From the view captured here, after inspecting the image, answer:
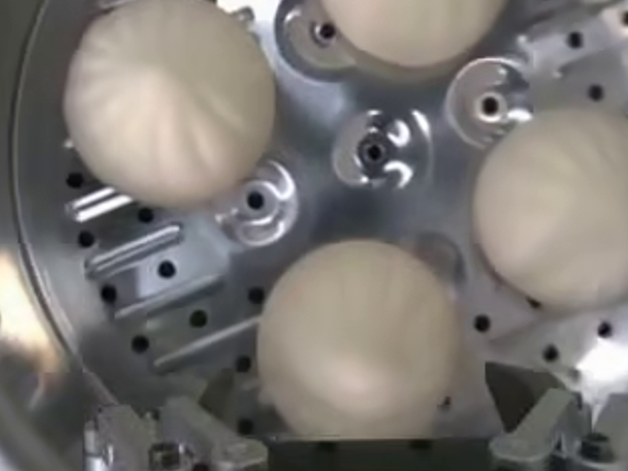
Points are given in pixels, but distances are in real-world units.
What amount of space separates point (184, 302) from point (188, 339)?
1.5 centimetres

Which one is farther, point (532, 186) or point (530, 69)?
point (530, 69)

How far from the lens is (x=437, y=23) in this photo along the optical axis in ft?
0.767

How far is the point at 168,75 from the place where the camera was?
222 millimetres

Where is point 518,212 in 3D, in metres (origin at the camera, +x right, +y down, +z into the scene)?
(0.071, -0.008, 0.228)

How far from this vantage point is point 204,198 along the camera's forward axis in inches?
9.61

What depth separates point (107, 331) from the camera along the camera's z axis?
10.42 inches

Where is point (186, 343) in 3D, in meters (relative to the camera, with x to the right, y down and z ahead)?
(-0.051, 0.043, 0.267)

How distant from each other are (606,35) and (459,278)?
11.4 cm

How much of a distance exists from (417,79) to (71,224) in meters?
0.148

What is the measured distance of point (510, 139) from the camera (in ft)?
0.793

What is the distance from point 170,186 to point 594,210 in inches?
5.77

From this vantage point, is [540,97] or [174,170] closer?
[174,170]

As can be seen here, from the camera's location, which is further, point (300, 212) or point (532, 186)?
point (300, 212)

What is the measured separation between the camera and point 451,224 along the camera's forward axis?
26.4 centimetres

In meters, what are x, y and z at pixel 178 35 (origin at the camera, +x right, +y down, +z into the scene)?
(-0.046, -0.068, 0.226)

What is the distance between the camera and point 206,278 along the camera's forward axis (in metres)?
0.267

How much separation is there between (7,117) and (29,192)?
0.095ft

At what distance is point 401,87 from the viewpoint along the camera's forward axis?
0.866ft

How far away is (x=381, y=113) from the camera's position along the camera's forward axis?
0.265 metres
